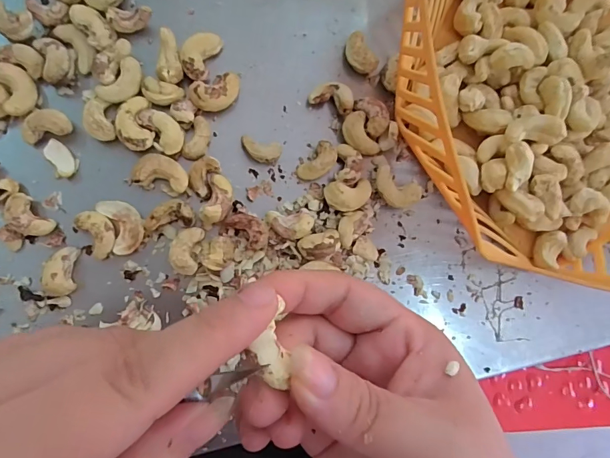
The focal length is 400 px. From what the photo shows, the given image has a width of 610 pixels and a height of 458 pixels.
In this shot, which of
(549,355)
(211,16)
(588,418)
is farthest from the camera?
(588,418)

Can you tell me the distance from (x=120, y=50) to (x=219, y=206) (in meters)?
0.09

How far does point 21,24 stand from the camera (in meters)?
0.19

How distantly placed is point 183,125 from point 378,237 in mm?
121

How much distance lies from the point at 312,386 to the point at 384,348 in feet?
0.14

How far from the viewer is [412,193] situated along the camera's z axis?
0.22 meters

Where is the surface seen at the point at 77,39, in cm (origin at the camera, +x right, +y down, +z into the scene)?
(-11.6, -9.7, 20.0)

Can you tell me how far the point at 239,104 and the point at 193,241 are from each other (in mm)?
79

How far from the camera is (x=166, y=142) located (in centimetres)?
19.9

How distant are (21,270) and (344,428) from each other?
0.17 meters

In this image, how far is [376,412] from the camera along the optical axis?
114mm

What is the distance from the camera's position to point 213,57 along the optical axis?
0.713ft

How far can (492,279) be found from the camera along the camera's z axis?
0.24 meters

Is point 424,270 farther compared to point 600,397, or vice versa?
point 600,397

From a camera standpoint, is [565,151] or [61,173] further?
[565,151]

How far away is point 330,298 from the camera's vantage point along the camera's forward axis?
5.55 inches

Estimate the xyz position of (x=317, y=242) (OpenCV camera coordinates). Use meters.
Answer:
(0.006, 0.007, 0.207)

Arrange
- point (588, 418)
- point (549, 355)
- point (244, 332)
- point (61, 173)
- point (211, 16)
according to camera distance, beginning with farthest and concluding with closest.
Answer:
point (588, 418), point (549, 355), point (211, 16), point (61, 173), point (244, 332)

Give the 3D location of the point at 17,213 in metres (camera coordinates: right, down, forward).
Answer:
(-0.137, -0.007, 0.182)

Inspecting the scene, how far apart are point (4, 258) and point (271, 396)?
16.3 cm

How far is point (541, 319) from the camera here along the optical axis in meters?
0.24

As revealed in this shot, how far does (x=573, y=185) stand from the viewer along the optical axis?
236 millimetres

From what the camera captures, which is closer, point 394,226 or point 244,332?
point 244,332
